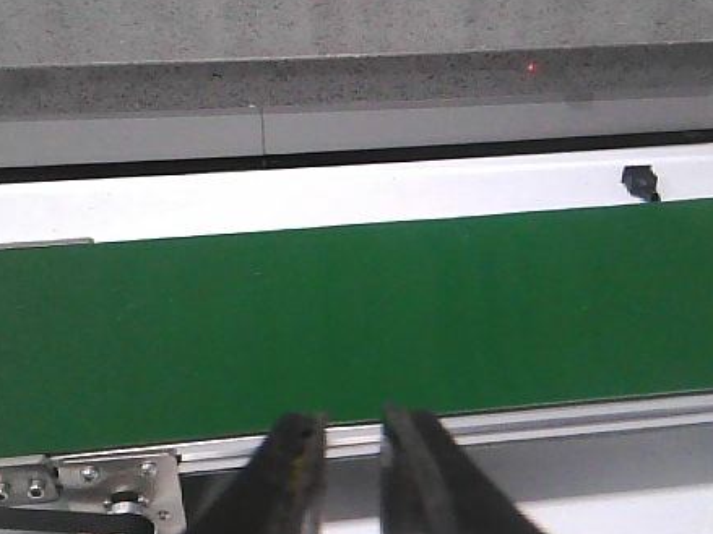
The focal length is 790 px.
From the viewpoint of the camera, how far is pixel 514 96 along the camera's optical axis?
62.6 centimetres

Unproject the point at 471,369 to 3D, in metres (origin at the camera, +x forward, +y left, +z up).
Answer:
(0.380, -0.055, -0.049)

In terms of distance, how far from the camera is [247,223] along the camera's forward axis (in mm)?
588

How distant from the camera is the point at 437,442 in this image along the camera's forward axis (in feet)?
0.347

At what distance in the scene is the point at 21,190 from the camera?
0.616 meters

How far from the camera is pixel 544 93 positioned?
0.626m

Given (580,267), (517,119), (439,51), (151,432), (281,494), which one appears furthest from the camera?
(517,119)

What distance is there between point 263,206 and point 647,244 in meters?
0.280

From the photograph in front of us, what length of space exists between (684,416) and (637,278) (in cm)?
8.6

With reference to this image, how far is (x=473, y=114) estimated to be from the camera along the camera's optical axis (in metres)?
0.641

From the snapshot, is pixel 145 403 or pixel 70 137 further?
pixel 70 137

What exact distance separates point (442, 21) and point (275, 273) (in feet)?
1.002

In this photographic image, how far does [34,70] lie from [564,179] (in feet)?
1.326

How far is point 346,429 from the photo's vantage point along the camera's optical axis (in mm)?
353

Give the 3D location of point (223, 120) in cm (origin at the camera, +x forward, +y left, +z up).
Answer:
(62.1, 10.4, 11.4)

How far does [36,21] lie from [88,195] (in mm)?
144

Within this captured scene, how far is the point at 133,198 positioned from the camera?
610 mm

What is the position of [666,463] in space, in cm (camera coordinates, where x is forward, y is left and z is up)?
(42.4, -16.5, -10.4)

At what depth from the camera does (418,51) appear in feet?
1.951

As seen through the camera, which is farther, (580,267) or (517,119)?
(517,119)

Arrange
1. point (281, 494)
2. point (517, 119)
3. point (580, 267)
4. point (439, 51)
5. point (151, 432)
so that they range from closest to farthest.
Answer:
point (281, 494)
point (151, 432)
point (580, 267)
point (439, 51)
point (517, 119)

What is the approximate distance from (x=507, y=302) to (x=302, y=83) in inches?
10.50

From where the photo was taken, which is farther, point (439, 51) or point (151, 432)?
point (439, 51)
